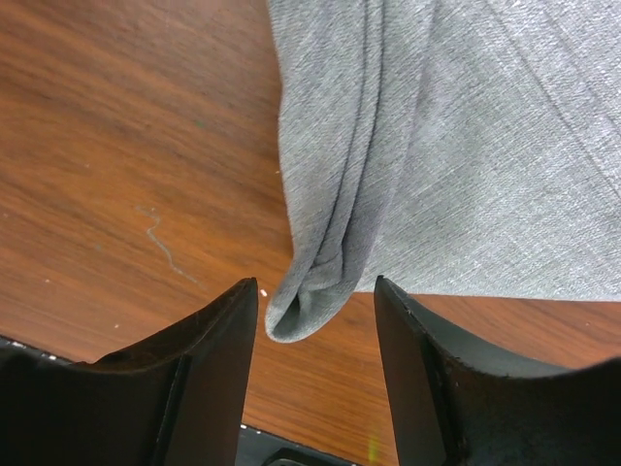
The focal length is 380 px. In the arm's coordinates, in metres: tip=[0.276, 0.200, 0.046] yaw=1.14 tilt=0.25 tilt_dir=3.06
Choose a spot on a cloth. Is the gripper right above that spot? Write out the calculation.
Cloth: at (449, 135)
Going straight down, the gripper lands at: (316, 269)
Offset right in the picture: about 0.048 m
Offset up in the picture: about 0.049 m
Picture right, in the arm's axes = (cos(yaw), sin(yaw)) = (cos(1.14), sin(1.14)) = (0.418, 0.909)
Picture up, in the arm's axes = (-sin(yaw), cos(yaw)) = (-0.909, 0.418)
Move = offset right * picture right + offset up * picture up = 0.048 * (0.418, 0.909) + 0.049 * (-0.909, 0.418) = (-0.024, 0.064) m
Target = tip + move = (0.276, 0.200) + (-0.024, 0.064) = (0.252, 0.264) m
Distance to move = sqrt((-0.024)^2 + 0.064^2) = 0.068 m
Lined up (within 0.02 m)? 0.068 >= 0.02, so no
